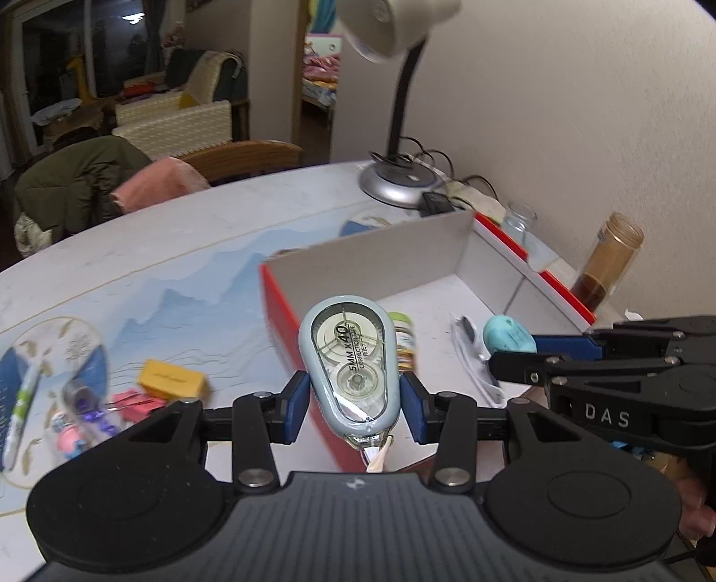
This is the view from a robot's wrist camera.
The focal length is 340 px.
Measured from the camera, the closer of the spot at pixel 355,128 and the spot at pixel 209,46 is the spot at pixel 355,128.
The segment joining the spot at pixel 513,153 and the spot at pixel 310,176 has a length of 44.4 cm.
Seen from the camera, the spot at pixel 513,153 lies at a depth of 63.8 cm.
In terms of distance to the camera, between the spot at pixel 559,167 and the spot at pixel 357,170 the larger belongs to the spot at pixel 357,170.
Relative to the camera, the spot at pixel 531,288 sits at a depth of 36.3 cm.
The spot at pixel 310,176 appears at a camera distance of 65.4 cm.
